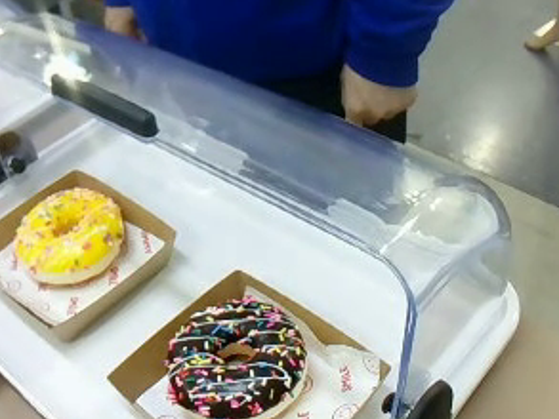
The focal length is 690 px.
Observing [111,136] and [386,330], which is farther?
[111,136]

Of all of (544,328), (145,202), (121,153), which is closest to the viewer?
(544,328)

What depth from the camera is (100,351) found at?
49.5 cm

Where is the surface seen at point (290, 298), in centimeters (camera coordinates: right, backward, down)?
(0.8, -47.6, 6.1)

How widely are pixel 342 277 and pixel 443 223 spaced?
197 millimetres

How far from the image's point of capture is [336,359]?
457 mm

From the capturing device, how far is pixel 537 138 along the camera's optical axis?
2.149m

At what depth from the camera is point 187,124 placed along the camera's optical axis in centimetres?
38.3

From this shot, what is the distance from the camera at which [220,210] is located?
1.966ft

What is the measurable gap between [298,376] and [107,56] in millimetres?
262

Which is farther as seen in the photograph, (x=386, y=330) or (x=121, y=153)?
(x=121, y=153)

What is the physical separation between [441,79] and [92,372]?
217.1cm

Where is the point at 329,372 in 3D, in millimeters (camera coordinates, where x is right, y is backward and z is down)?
(34, -456, 110)

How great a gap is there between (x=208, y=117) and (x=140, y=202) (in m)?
0.234

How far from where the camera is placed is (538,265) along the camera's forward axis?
1.598 metres

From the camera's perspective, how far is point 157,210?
60.7 cm

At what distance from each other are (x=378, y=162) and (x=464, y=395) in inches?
6.50

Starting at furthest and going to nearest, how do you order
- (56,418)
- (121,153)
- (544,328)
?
(121,153)
(544,328)
(56,418)

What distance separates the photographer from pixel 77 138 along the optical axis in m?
0.658

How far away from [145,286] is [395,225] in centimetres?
26.4

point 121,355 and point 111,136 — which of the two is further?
point 111,136

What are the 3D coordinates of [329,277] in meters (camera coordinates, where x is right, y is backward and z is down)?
(0.039, -0.537, 0.053)

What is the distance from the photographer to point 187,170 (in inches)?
25.31
